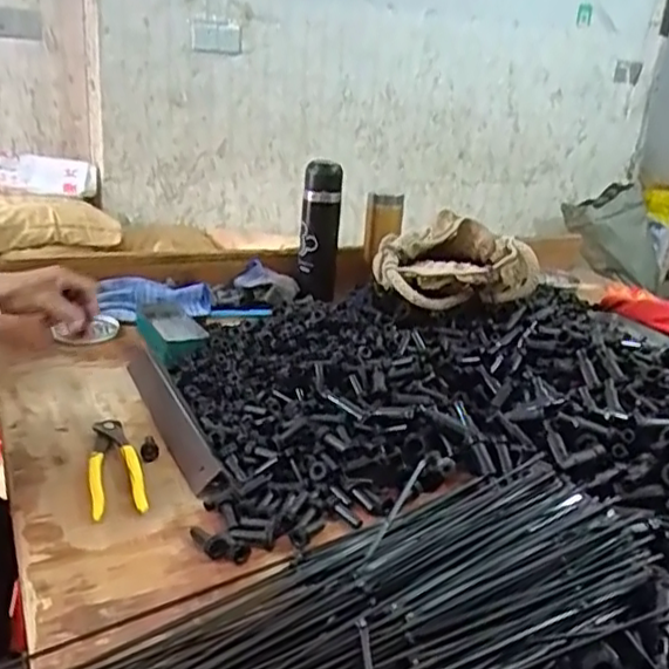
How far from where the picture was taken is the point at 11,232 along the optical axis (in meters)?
2.22

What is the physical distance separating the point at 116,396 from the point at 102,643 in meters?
0.37

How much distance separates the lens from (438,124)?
9.335 ft

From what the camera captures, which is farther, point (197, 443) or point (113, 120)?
point (113, 120)

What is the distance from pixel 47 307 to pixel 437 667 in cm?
66.7

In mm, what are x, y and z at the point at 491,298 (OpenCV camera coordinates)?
(235, -54, 1076)

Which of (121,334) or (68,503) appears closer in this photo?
(68,503)

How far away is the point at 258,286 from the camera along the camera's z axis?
1.18 metres

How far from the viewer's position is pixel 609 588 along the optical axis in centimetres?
52.7

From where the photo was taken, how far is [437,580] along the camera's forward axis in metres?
0.50

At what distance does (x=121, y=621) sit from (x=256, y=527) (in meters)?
0.14

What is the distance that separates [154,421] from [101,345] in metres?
0.25

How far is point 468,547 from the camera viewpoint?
1.771ft

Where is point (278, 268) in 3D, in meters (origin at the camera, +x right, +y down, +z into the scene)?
(-0.095, -0.111, 1.211)

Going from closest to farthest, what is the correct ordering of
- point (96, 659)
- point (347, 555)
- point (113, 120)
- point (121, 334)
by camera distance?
point (96, 659) → point (347, 555) → point (121, 334) → point (113, 120)

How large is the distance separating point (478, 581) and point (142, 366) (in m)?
0.56

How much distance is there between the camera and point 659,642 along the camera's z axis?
19.38 inches

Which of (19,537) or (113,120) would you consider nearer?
(19,537)

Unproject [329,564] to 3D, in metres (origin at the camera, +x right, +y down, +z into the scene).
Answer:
(-0.004, 0.189, 0.591)

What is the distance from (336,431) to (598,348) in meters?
0.37

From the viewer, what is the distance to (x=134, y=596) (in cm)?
54.8

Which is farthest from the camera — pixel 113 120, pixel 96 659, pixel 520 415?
pixel 113 120

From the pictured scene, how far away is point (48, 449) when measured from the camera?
0.73 metres
